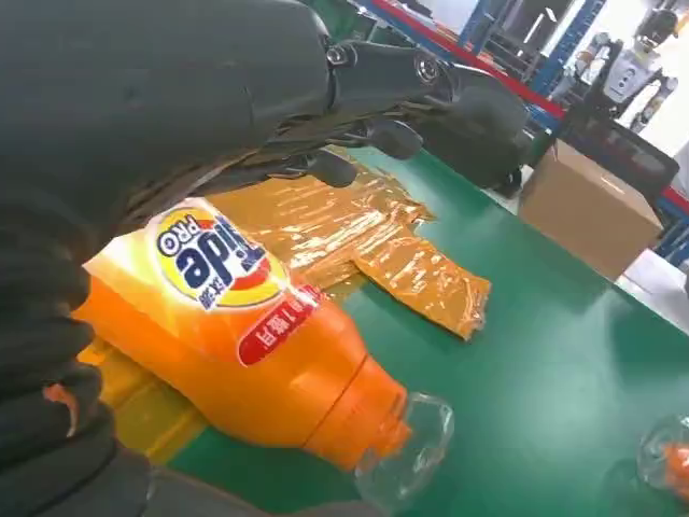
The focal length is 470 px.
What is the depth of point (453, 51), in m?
2.601
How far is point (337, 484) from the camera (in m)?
0.240
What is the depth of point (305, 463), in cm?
24.1
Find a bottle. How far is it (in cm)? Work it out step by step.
Position in the image: (197, 304)
Edge pixels: (215, 426), (320, 292)
Apparent size = √((320 - 215)² + (426 - 292)²) = 170 px
Physical size ≈ 7.7 cm
Distance = focal length · physical size / apparent size = 470 · 7.7 / 170 = 21.3 cm
